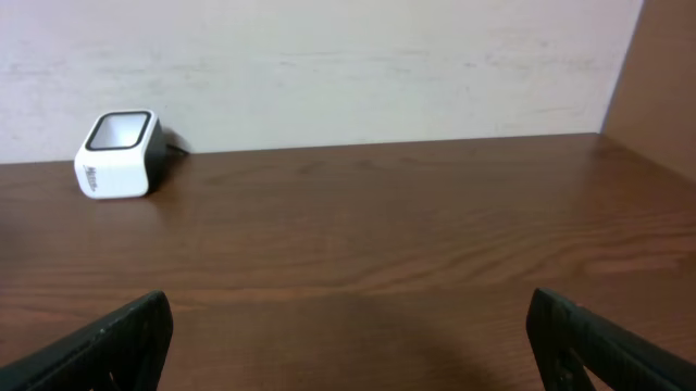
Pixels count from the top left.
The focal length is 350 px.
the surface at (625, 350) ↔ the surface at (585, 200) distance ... 0.47 meters.
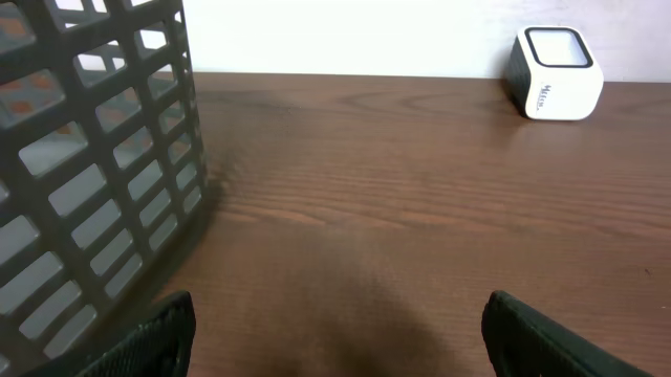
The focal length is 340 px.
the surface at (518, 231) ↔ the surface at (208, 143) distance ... 0.33 meters.
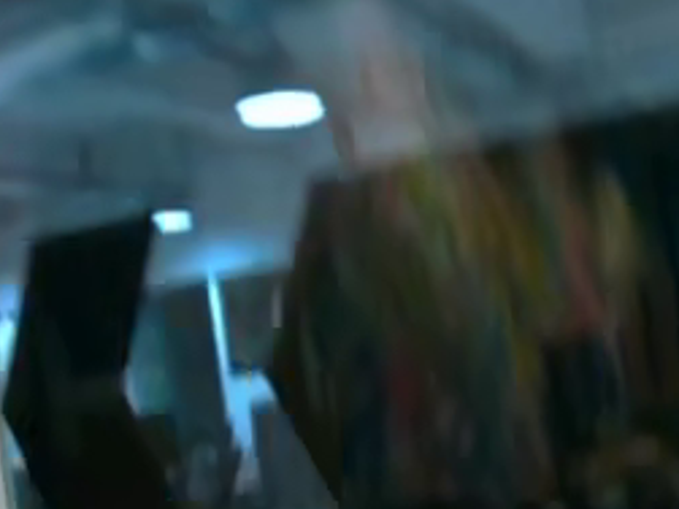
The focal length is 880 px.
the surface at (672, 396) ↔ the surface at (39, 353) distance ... 0.81 meters.
